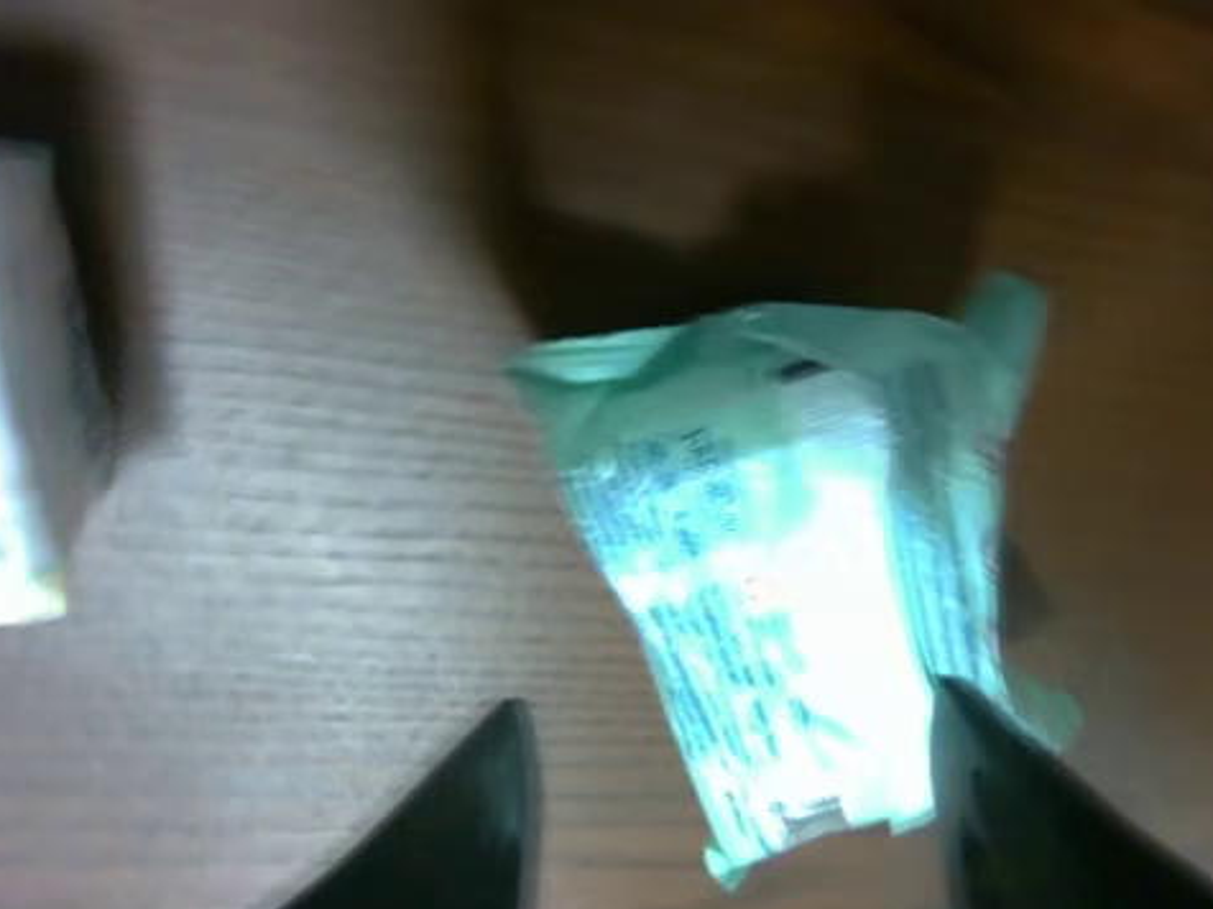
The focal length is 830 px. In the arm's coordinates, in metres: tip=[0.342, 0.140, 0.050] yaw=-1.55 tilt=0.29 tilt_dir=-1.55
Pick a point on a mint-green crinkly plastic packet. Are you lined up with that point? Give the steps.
Mint-green crinkly plastic packet: pixel (780, 432)
Where the gripper would land: (647, 597)
Gap right in the image ~ 0.019 m
Gap up in the image ~ 0.027 m
Image right, in the arm's axes = (cos(yaw), sin(yaw)) = (cos(-1.55), sin(-1.55)) = (0.021, -1.000)
Image up, in the arm's axes = (-sin(yaw), cos(yaw)) = (1.000, 0.021)
Move = gap right * image right + gap up * image up = 0.019 * (0.021, -1.000) + 0.027 * (1.000, 0.021) = (0.027, -0.018) m
Target = tip + move = (0.342, 0.140) + (0.027, -0.018) = (0.369, 0.122) m
Length of the move = sqrt(0.027**2 + (-0.018)**2) = 0.032 m
Lined up (within 0.02 m)? 0.032 >= 0.02, so no
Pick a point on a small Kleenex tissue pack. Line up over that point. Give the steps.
Small Kleenex tissue pack: pixel (1, 397)
Where the gripper would land: (647, 597)
Gap right in the image ~ -0.069 m
Gap up in the image ~ 0.040 m
Image right, in the arm's axes = (cos(yaw), sin(yaw)) = (cos(-1.55), sin(-1.55)) = (0.021, -1.000)
Image up, in the arm's axes = (-sin(yaw), cos(yaw)) = (1.000, 0.021)
Move = gap right * image right + gap up * image up = -0.069 * (0.021, -1.000) + 0.040 * (1.000, 0.021) = (0.039, 0.070) m
Target = tip + move = (0.342, 0.140) + (0.039, 0.070) = (0.381, 0.210) m
Length of the move = sqrt(0.039**2 + 0.070**2) = 0.080 m
Lined up before the move (within 0.02 m)? 0.080 >= 0.02, so no
